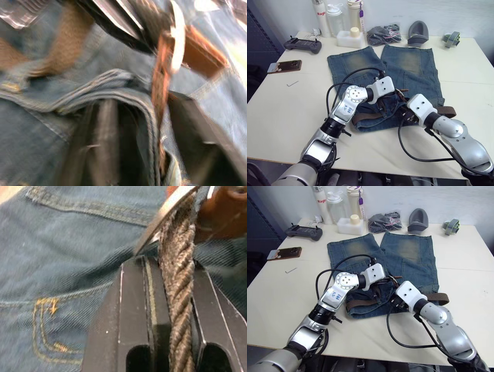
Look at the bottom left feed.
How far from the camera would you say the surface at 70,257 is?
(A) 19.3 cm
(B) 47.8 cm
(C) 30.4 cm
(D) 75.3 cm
(A) 19.3 cm
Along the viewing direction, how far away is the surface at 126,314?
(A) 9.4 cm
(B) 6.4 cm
(B) 6.4 cm
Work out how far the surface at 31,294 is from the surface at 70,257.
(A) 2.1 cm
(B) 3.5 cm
(B) 3.5 cm
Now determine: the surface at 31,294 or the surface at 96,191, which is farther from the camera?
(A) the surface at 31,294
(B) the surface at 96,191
(B) the surface at 96,191
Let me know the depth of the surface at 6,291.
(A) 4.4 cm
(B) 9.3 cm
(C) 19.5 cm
(C) 19.5 cm
